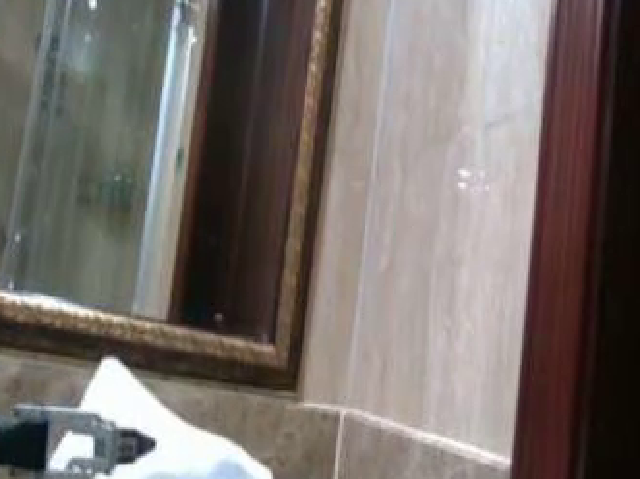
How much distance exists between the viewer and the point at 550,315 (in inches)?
22.06

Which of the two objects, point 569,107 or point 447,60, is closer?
point 569,107

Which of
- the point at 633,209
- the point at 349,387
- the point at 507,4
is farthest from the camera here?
the point at 349,387

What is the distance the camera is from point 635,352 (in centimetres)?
56.3

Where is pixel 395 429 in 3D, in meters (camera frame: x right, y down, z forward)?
(0.092, 0.172, 0.748)

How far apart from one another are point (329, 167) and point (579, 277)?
508 millimetres

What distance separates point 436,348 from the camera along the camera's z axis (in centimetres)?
72.4

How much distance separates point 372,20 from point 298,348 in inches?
15.58

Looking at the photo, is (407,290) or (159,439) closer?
(159,439)

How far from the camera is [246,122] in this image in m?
1.561

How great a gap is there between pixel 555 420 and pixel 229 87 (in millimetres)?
1231

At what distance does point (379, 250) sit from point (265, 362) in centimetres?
19.5

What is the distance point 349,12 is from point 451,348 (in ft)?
1.636

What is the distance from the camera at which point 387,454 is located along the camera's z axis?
29.40 inches

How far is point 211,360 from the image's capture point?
33.19 inches

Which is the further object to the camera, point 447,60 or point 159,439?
point 447,60

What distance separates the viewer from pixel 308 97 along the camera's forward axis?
0.951 metres

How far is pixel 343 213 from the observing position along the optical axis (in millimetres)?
972

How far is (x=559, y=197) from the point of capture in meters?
0.577

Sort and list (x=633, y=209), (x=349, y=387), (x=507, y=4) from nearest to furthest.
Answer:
(x=633, y=209), (x=507, y=4), (x=349, y=387)

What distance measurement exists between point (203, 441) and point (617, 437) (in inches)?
15.13

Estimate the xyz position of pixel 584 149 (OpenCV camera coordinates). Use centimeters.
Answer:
(24.4, -6.3, 56.0)

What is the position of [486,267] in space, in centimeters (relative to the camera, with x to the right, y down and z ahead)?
(18.2, 2.2, 67.4)
